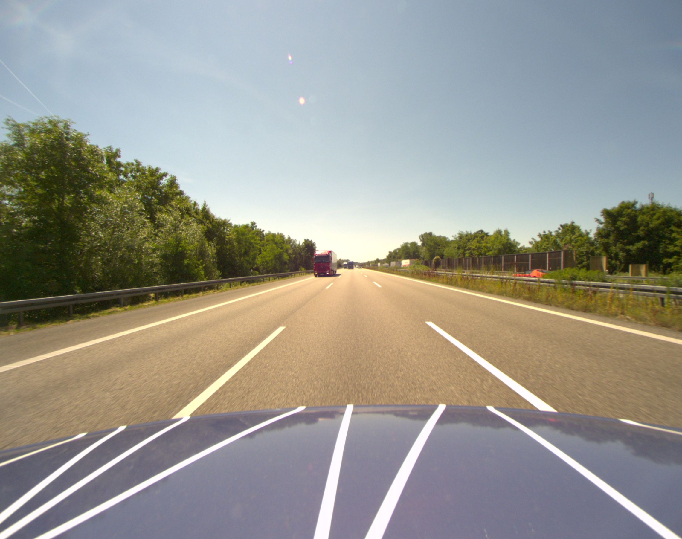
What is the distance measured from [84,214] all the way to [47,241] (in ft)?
6.21

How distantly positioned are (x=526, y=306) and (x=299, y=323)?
26.7ft

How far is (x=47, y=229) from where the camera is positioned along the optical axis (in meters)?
11.1

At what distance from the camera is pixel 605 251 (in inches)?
1274

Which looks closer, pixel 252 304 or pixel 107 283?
pixel 252 304

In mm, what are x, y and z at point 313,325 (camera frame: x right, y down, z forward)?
(-772, 1583, 7768)

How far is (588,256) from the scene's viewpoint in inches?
1350

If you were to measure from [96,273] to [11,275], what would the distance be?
3.22 metres

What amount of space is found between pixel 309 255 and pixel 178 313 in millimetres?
63437

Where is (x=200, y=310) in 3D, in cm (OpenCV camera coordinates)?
(-570, 164, 1124)

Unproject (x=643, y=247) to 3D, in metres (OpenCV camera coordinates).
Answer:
(32.95, -2.38, 28.49)

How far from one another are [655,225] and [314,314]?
131 ft

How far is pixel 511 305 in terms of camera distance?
986 centimetres

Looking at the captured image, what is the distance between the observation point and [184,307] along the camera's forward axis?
12.2 m

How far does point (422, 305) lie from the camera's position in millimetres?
10581

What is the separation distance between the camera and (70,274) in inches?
467

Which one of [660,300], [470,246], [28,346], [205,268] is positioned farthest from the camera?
[470,246]

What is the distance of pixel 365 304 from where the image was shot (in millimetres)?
11224

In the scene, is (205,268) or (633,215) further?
(633,215)

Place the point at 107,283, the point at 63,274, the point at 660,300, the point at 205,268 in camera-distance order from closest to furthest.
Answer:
the point at 660,300 → the point at 63,274 → the point at 107,283 → the point at 205,268

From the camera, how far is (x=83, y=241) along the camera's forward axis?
1284 cm

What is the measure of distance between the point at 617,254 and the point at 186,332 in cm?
4380

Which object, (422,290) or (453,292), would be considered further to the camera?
(422,290)
